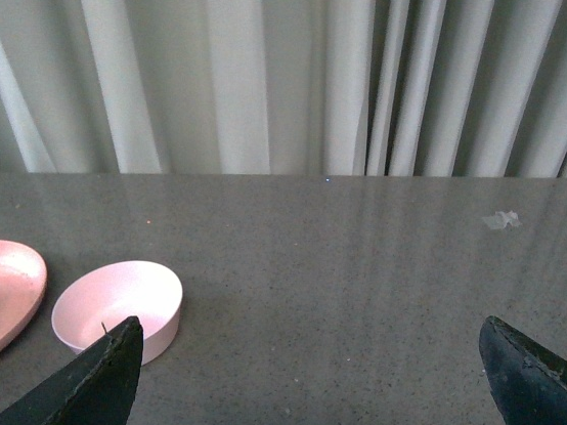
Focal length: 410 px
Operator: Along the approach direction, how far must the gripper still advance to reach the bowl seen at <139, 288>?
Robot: 275 mm along the approach axis.
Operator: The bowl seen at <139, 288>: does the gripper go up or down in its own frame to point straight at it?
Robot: The gripper should go down.
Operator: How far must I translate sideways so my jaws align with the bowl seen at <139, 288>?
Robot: Just about 157 mm left.
